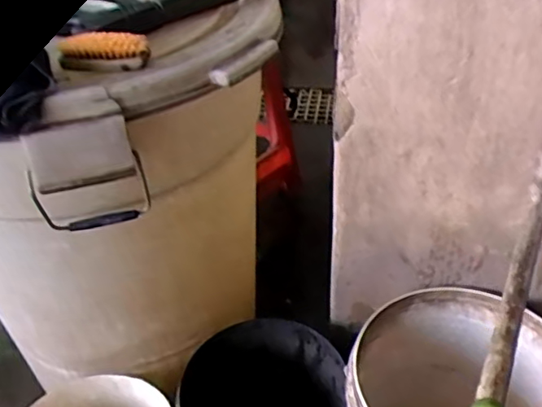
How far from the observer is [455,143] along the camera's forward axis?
732 mm

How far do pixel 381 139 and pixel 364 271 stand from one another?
237 millimetres

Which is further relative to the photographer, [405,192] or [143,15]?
[405,192]

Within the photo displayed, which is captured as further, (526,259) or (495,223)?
(495,223)

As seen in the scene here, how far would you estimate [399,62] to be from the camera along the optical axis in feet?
2.223

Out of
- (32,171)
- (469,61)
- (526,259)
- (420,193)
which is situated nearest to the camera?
(526,259)

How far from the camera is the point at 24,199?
68.4 cm

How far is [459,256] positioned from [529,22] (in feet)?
1.166

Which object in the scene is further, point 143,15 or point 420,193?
point 420,193

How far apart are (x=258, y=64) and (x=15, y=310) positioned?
1.811ft

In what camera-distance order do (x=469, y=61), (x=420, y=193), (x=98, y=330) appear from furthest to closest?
(x=98, y=330)
(x=420, y=193)
(x=469, y=61)

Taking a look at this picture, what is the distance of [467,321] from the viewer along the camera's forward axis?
89.6cm

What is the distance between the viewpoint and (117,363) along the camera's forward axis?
92.3 cm

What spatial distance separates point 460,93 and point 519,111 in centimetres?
7.7

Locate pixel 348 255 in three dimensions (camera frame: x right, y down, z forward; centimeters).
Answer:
(11.8, 7.9, 86.2)

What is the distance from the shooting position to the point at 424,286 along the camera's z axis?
0.882 metres

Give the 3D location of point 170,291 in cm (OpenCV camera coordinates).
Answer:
(-15.5, 13.6, 87.2)

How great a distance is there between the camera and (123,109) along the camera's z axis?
60.7cm

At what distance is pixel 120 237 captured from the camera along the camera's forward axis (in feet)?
2.470

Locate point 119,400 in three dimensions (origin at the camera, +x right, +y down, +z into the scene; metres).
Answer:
(-0.261, 0.339, 0.973)

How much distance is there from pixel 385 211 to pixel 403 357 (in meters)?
0.298

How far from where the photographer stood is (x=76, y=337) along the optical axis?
873mm

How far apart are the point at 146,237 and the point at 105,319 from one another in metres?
0.170
